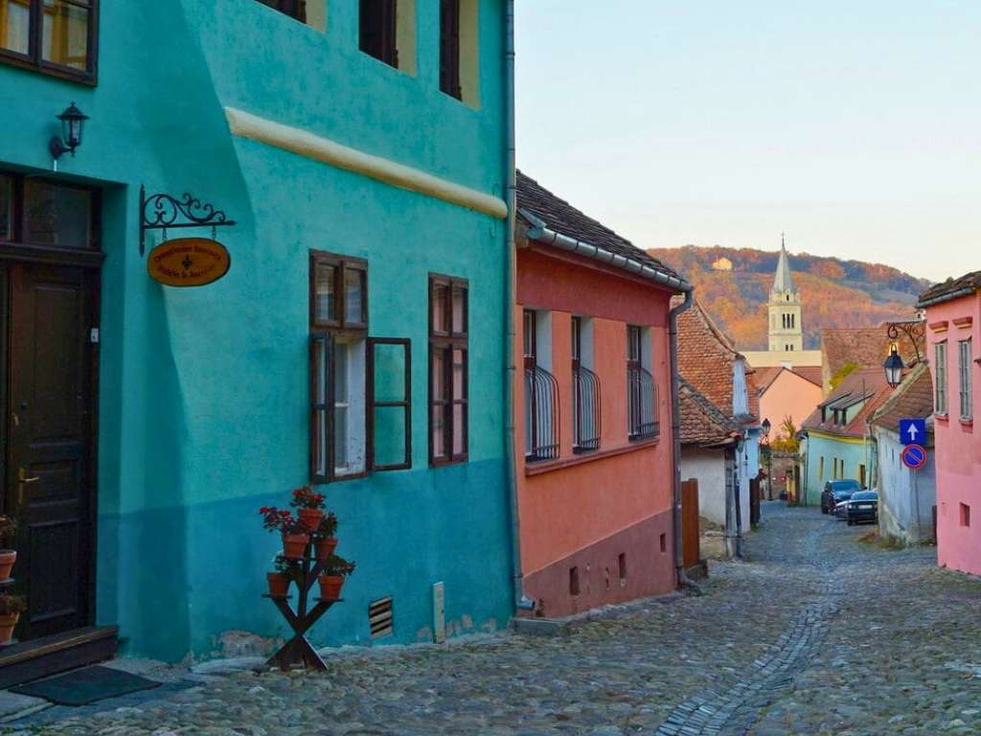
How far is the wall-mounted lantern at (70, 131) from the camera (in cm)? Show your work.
Opposite edges: (74, 102), (55, 161)
Physical span: about 33.2 cm
Apparent span = sqrt((74 - 55)^2 + (161 - 102)^2) = 62 px
Focal length: about 1350 px
Distance from the camera = focal length * physical span / apparent span = 1350 * 33.2 / 62 = 722.9 cm
